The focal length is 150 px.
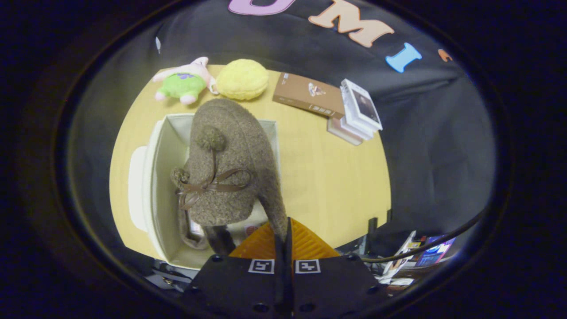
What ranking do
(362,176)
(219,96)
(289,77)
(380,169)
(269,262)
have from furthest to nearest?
(380,169)
(362,176)
(289,77)
(219,96)
(269,262)

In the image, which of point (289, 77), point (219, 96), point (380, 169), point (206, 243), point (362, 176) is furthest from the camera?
point (380, 169)

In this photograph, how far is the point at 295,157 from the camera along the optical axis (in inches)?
16.95

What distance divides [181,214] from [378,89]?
3.841 feet

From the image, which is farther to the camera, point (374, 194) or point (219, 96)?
point (374, 194)

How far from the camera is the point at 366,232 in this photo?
0.488 meters

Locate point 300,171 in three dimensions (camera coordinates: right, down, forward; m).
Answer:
(0.041, 0.022, 0.423)

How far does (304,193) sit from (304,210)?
0.055 meters

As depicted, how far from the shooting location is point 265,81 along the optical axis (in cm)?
35.7

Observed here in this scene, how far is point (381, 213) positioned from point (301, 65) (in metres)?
0.963

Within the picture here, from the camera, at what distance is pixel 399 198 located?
0.985 m

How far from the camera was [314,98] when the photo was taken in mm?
458

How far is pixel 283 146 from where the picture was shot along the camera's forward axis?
0.423m

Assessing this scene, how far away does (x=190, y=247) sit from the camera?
0.583ft

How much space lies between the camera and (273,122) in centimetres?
22.9

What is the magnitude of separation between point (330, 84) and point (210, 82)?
0.689 m

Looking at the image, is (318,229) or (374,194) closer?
(318,229)

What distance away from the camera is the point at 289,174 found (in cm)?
40.8

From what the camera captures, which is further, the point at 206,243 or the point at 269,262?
the point at 206,243

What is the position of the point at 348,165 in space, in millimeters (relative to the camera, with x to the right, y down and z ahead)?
(237, 3, 518)

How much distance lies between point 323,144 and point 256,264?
47.6cm

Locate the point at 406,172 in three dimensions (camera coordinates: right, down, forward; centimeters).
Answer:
(102.0, 6.7, 91.9)

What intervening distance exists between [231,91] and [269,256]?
1.361 ft
